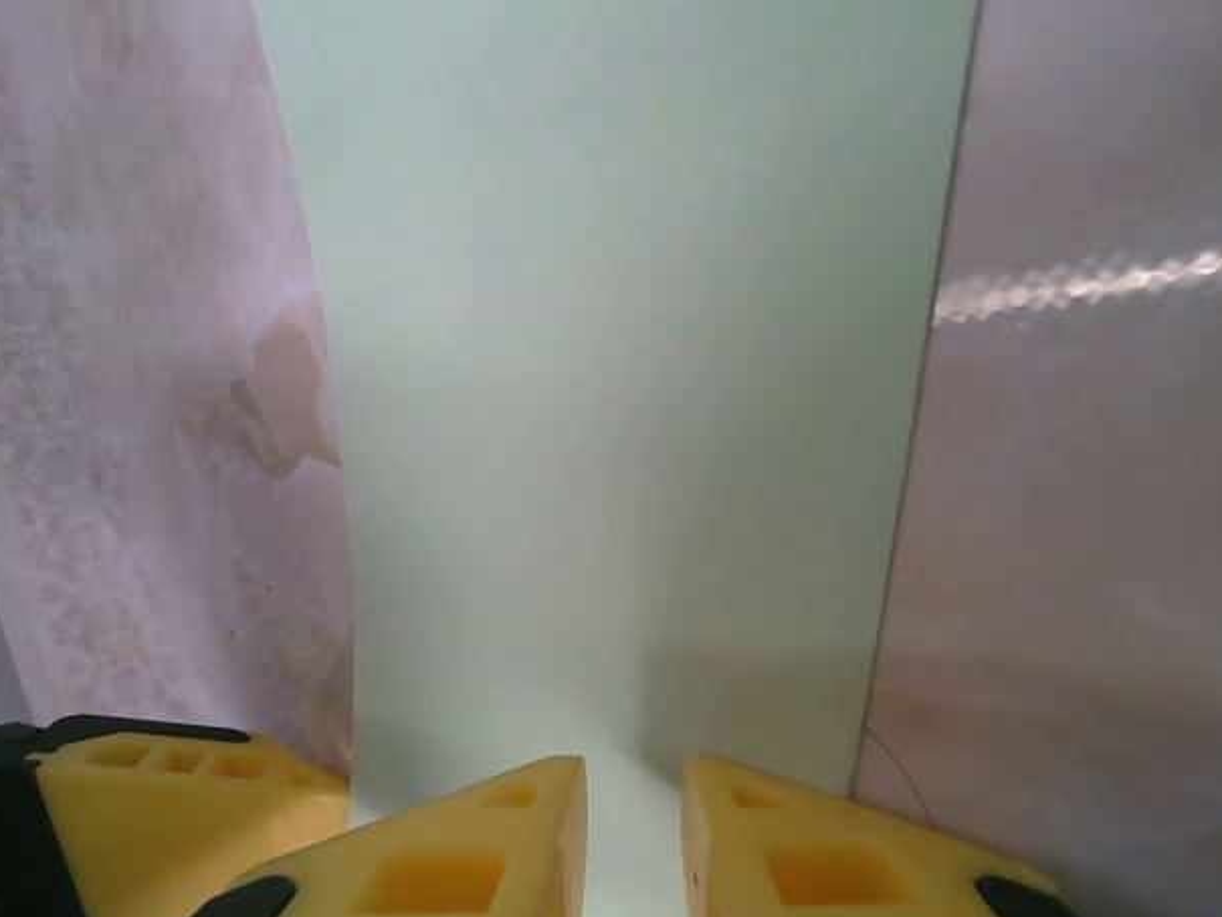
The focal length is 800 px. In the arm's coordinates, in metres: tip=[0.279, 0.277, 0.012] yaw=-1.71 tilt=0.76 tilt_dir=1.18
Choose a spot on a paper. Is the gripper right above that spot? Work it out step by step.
Paper: pixel (617, 364)
Going straight down, the gripper lands at: (662, 777)
Offset right in the picture: about -0.005 m
Offset up in the picture: about 0.050 m
Picture right, in the arm's axes = (cos(yaw), sin(yaw)) = (cos(-1.71), sin(-1.71)) = (-0.139, -0.990)
Picture up, in the arm's axes = (-sin(yaw), cos(yaw)) = (0.990, -0.139)
Move = offset right * picture right + offset up * picture up = -0.005 * (-0.139, -0.990) + 0.050 * (0.990, -0.139) = (0.050, -0.002) m
New position = tip + move = (0.279, 0.277) + (0.050, -0.002) = (0.329, 0.275) m
Length of the move = sqrt(0.050^2 + (-0.002)^2) = 0.050 m
Lined up (within 0.02 m)? 0.050 >= 0.02, so no
